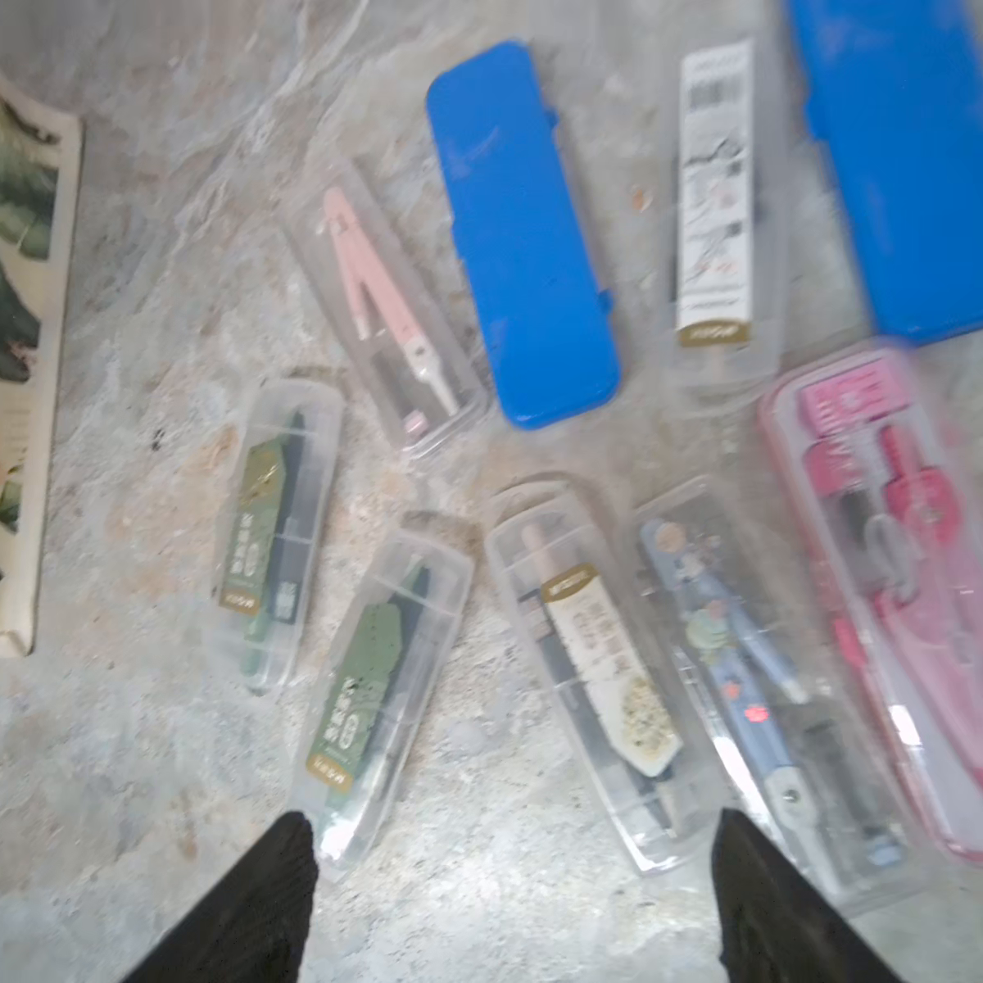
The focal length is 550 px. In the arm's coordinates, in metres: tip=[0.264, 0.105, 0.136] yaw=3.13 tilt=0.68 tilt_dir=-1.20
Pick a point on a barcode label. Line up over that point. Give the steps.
Barcode label: pixel (710, 93)
Spot straight below the gripper: (598, 714)
Offset right in the picture ≈ 0.049 m
Offset up in the picture ≈ 0.226 m
Picture right, in the arm's axes = (cos(yaw), sin(yaw)) = (cos(3.13), sin(3.13)) = (-1.000, 0.012)
Picture up, in the arm's axes = (-sin(yaw), cos(yaw)) = (-0.012, -1.000)
Move = offset right × picture right + offset up × picture up = 0.049 × (-1.000, 0.012) + 0.226 × (-0.012, -1.000) = (-0.052, -0.225) m
New position = tip + move = (0.264, 0.105) + (-0.052, -0.225) = (0.212, -0.120) m
Length of the move = √((-0.052)² + (-0.225)²) = 0.231 m
Lined up to begin with (within 0.02 m)? 0.231 ≥ 0.02, so no
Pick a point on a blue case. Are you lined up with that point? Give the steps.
Blue case: pixel (541, 301)
Spot straight below the gripper: (598, 714)
Offset right in the picture ≈ -0.019 m
Offset up in the picture ≈ 0.152 m
Picture right, in the arm's axes = (cos(yaw), sin(yaw)) = (cos(3.13), sin(3.13)) = (-1.000, 0.012)
Picture up, in the arm's axes = (-sin(yaw), cos(yaw)) = (-0.012, -1.000)
Move = offset right × picture right + offset up × picture up = -0.019 × (-1.000, 0.012) + 0.152 × (-0.012, -1.000) = (0.017, -0.152) m
New position = tip + move = (0.264, 0.105) + (0.017, -0.152) = (0.281, -0.047) m
Length of the move = √(0.017² + (-0.152)²) = 0.153 m
Lined up (within 0.02 m)? 0.153 ≥ 0.02, so no
